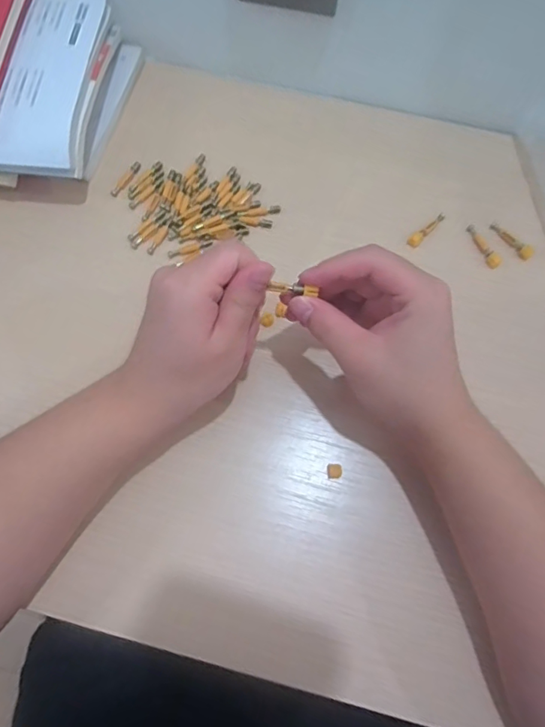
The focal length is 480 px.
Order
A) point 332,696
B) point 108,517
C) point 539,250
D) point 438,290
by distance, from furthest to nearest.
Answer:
1. point 539,250
2. point 108,517
3. point 332,696
4. point 438,290

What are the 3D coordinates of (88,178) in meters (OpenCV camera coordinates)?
(-0.170, -0.171, 0.441)

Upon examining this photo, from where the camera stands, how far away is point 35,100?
39.3 centimetres

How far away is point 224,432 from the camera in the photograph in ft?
1.210

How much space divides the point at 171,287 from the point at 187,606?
0.715ft

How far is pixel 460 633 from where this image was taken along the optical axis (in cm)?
32.4

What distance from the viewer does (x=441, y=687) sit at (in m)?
0.316

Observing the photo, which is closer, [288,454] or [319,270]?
[319,270]

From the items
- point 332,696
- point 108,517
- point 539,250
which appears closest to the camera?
point 332,696

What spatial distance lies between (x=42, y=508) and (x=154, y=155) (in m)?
0.324

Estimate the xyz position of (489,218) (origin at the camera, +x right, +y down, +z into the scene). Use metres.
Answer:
(0.194, -0.129, 0.429)

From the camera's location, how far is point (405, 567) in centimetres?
33.9

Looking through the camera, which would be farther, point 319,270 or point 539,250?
point 539,250

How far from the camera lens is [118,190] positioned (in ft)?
1.438

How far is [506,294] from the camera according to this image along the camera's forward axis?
0.409 m

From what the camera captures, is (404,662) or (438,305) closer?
(438,305)

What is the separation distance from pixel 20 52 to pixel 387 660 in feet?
1.813

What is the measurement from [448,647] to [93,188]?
0.467m

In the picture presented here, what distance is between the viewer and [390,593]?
1.097ft

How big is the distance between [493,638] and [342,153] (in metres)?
0.406

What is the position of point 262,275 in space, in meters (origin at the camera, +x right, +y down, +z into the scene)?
(-0.006, -0.053, 0.285)

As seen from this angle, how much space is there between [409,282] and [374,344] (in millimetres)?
41

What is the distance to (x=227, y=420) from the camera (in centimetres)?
37.2
